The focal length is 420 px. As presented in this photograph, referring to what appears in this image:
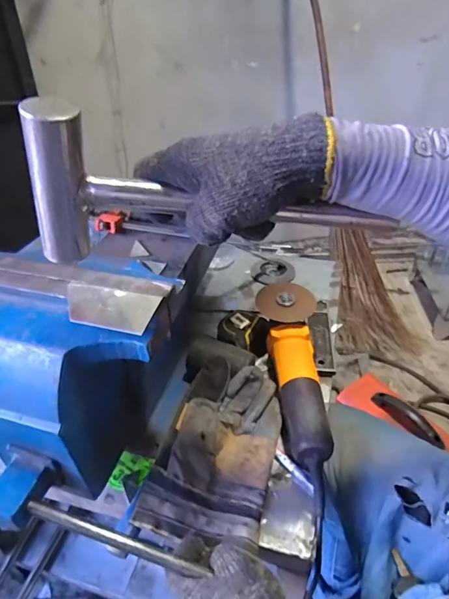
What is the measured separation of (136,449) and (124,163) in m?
1.287

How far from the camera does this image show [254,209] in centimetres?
29.3

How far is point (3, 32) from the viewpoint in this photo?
1229mm

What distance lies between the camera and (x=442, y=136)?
306 millimetres

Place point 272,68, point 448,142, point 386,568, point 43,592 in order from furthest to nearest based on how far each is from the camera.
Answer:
1. point 272,68
2. point 43,592
3. point 386,568
4. point 448,142

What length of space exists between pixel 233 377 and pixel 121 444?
6.90 inches

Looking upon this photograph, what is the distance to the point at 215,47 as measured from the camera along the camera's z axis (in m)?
1.462

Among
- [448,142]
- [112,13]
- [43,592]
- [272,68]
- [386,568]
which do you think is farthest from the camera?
[272,68]

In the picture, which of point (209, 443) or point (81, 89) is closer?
point (209, 443)

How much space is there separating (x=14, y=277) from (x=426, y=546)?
558 millimetres

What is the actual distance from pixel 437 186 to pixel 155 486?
434 millimetres

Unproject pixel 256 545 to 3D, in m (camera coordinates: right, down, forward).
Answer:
(0.035, 0.273, 0.462)

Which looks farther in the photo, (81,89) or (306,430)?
(81,89)

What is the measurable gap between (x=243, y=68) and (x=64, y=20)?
61.0 cm

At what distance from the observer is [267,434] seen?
0.562 meters

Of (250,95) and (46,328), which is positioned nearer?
(46,328)

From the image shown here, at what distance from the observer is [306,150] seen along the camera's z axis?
0.929 feet

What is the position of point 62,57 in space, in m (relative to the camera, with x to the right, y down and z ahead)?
(-0.537, -0.800, 1.381)

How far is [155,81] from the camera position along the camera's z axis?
1479mm

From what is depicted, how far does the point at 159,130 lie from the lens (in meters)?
1.569

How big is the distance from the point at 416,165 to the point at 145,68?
1416 mm

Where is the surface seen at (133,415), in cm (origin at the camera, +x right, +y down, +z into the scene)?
(-12.6, 15.9, 57.4)

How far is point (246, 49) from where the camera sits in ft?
4.859
